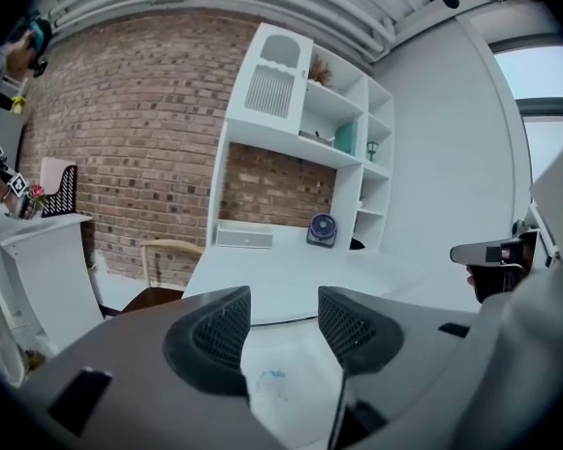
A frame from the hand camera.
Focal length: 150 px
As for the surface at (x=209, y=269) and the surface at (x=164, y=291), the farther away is the surface at (x=164, y=291).
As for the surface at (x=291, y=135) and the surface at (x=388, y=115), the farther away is the surface at (x=388, y=115).
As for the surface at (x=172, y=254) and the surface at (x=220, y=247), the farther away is the surface at (x=172, y=254).
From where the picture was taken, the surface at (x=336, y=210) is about 34 in away.
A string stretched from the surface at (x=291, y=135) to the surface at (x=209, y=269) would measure 23 in.
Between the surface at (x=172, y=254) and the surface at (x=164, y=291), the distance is 9 in.
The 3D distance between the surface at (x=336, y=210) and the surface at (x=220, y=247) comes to 27 in.
